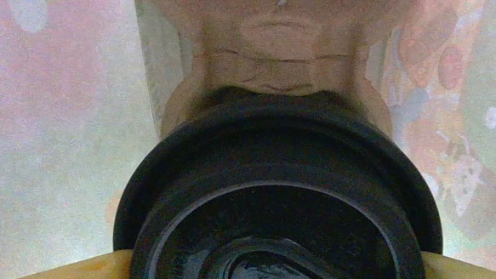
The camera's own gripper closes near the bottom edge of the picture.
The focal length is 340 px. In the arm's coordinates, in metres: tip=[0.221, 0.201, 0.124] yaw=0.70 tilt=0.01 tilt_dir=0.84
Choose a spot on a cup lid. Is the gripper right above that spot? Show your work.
Cup lid: pixel (282, 241)
Where the gripper would land: (275, 267)
Gap right in the picture ≈ 0.002 m
Gap up in the picture ≈ 0.015 m
Picture right, in the arm's axes = (cos(yaw), sin(yaw)) = (cos(0.70), sin(0.70)) = (0.765, 0.644)
Picture up, in the arm's axes = (-sin(yaw), cos(yaw)) = (-0.644, 0.765)
Move = gap right · picture right + gap up · picture up = 0.002 · (0.765, 0.644) + 0.015 · (-0.644, 0.765) = (-0.008, 0.013) m
Target = tip + move = (0.221, 0.201) + (-0.008, 0.013) = (0.213, 0.214) m
Distance to move = √((-0.008)² + 0.013²) = 0.015 m
Lined up (within 0.02 m)? 0.015 < 0.02, so yes
